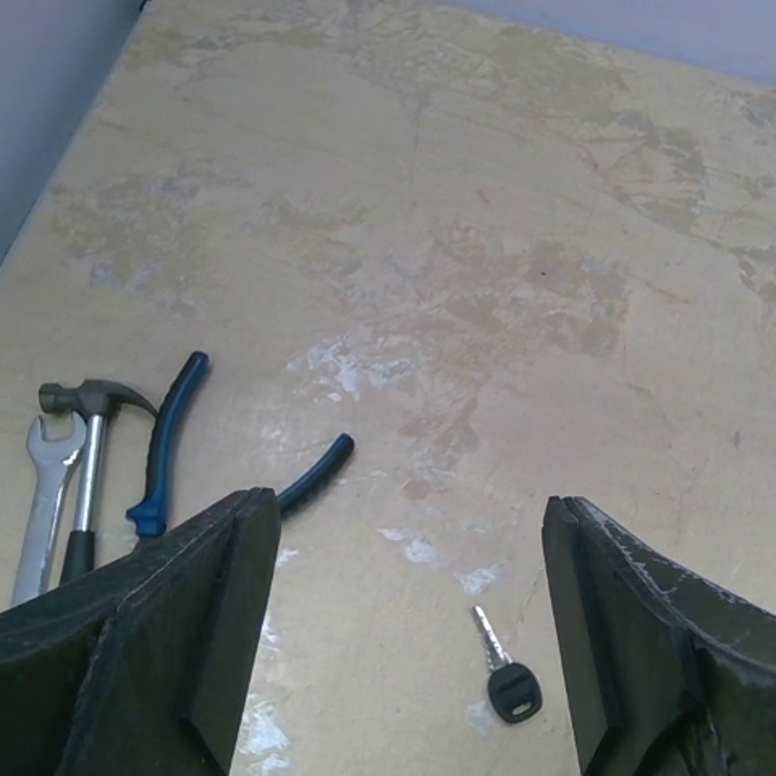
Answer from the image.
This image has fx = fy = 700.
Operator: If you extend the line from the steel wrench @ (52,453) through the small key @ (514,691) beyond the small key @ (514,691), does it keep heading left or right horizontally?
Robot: right
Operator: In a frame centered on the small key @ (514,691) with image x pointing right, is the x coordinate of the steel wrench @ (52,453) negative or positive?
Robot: negative
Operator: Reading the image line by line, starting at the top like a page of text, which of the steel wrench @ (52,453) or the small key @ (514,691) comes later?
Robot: the small key
